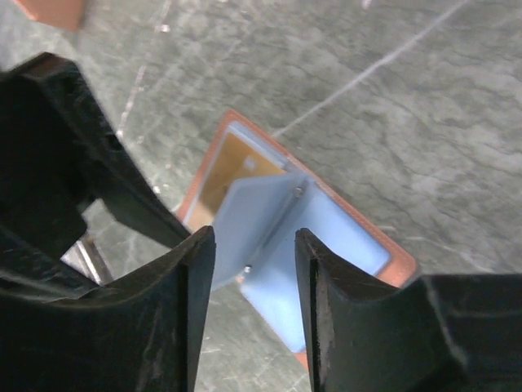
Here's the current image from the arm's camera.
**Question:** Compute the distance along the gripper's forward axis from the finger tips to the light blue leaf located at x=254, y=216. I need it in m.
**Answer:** 0.027 m.

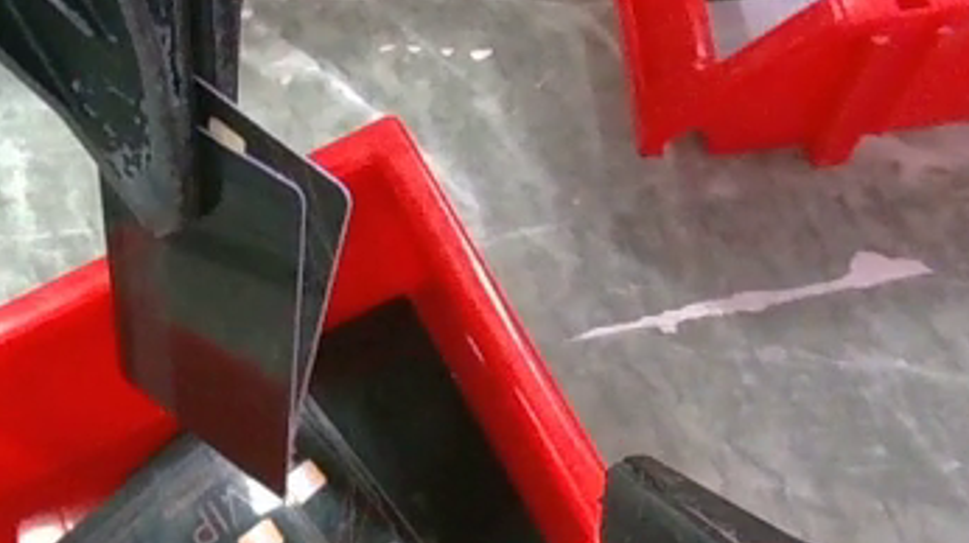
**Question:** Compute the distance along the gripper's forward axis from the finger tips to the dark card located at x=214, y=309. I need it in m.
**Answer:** 0.059 m.

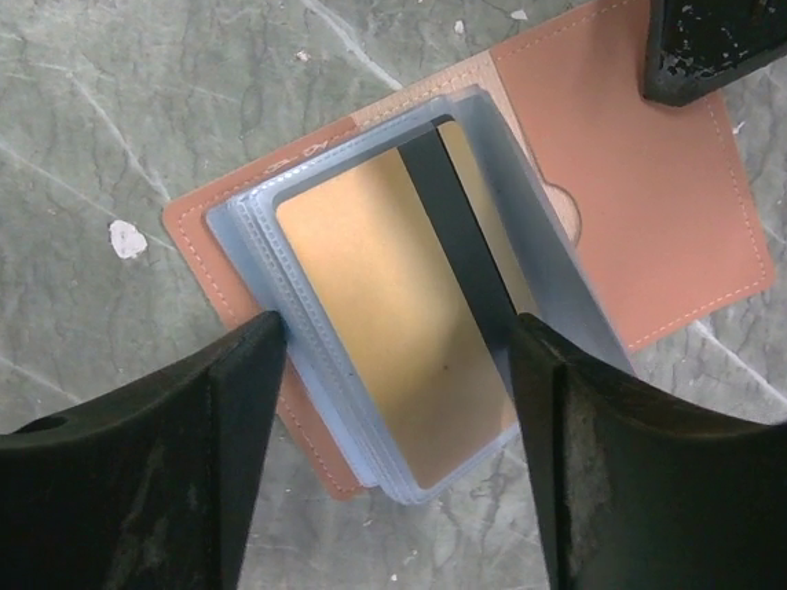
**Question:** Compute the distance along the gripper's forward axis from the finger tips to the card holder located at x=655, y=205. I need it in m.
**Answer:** 0.037 m.

